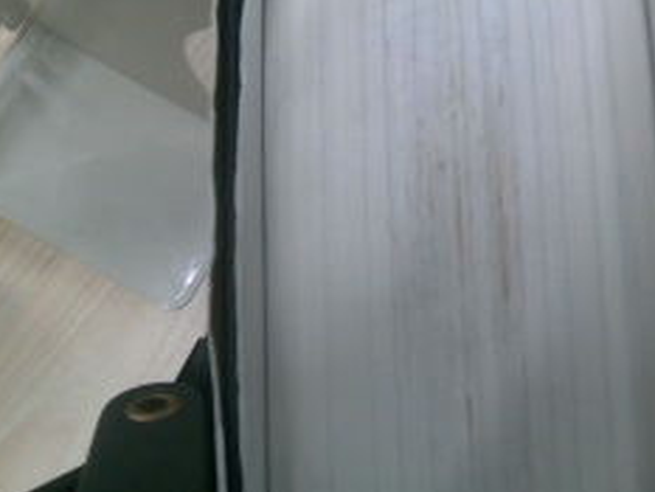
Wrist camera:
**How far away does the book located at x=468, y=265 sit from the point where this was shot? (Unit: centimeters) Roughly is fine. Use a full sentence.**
From the lens, the book located at x=468, y=265 is about 6 cm away.

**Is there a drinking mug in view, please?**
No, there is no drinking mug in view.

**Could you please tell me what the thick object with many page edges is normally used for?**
Reading

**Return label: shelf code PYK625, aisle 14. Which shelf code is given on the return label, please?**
PYK625

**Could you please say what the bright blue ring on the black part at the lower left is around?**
The ring is brass-coloured, not blue

